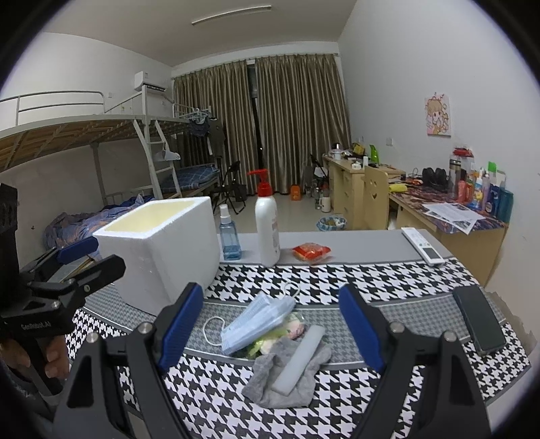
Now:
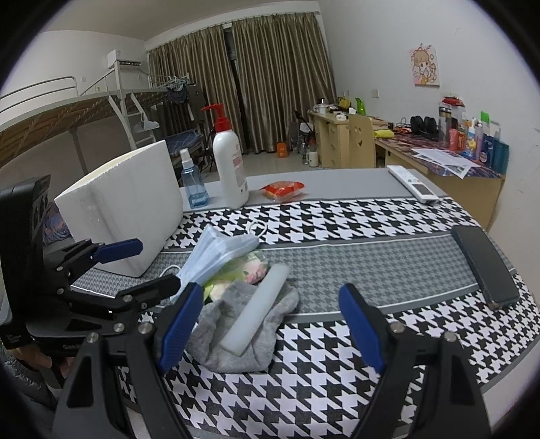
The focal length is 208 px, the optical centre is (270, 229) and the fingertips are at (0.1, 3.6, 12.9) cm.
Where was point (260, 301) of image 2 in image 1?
[302, 354]
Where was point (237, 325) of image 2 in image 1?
[285, 372]
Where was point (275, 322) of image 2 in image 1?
[314, 370]
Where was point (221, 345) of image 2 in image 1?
[272, 388]
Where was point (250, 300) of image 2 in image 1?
[294, 353]
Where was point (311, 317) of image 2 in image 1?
[339, 366]
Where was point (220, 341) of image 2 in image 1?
[271, 385]
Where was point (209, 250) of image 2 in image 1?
[263, 313]
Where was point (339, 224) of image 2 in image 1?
[360, 288]
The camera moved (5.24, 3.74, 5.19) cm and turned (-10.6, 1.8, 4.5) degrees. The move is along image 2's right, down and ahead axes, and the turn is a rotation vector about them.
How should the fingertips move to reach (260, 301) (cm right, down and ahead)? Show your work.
In image 1: (302, 354)
Lens distortion: too large to triangulate
Depth: about 19.2 cm
Right of the camera: about -0.9 cm
Down from the camera: about 6.9 cm
Offset = (right, down, depth) - fingertips = (-0.9, 6.9, 19.2) - (0.1, 3.6, 12.9) = (-1.0, 3.3, 6.3) cm
If I closed now, would that point be between the fingertips? no
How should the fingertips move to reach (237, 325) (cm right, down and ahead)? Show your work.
In image 1: (285, 372)
Lens distortion: too large to triangulate
Depth: about 17.4 cm
Right of the camera: about -3.0 cm
Down from the camera: about 8.8 cm
Offset = (right, down, depth) - fingertips = (-3.0, 8.8, 17.4) - (0.1, 3.6, 12.9) = (-3.1, 5.2, 4.5) cm
If I closed now, would that point be between the fingertips? no
